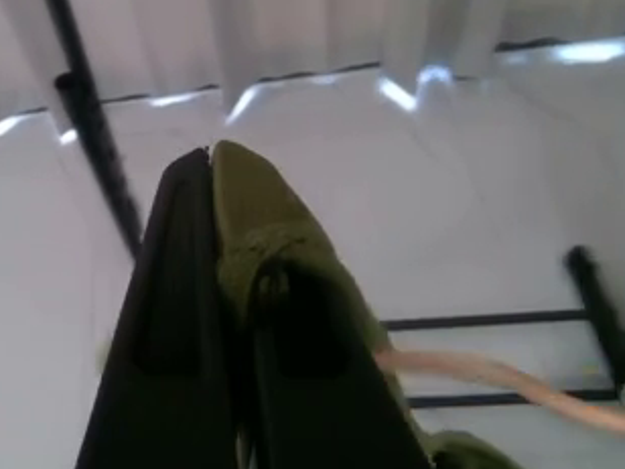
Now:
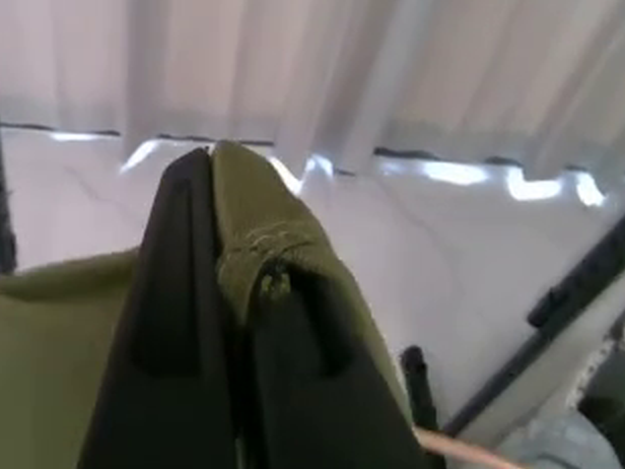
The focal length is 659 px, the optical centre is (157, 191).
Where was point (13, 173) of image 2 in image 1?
[122, 141]
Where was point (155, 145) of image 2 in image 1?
[256, 90]
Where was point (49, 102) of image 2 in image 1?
[142, 71]
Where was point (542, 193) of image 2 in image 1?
out of view
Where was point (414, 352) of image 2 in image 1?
[579, 252]
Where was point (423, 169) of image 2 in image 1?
[554, 56]
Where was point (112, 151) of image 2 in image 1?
[214, 105]
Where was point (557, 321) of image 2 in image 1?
out of view
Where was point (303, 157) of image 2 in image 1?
[414, 71]
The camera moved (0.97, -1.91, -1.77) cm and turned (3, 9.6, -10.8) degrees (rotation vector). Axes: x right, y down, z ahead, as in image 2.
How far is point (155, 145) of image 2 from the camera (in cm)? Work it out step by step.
Match in image 1: (256, 90)
Lens distortion: small
With the camera's turn undone = (256, 90) rotated by (-3, -9.6, 10.8) degrees = (159, 136)
Shift in y = 136 − 145 = -9 px, too small to triangulate
Depth ≈ 164.0 cm
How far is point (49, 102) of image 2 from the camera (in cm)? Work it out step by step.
Match in image 1: (142, 71)
Lens distortion: small
With the camera's turn undone = (142, 71) rotated by (-3, -9.6, 10.8) degrees = (51, 94)
Shift in y = 94 − 102 = -8 px, too small to triangulate
Depth ≈ 158.1 cm
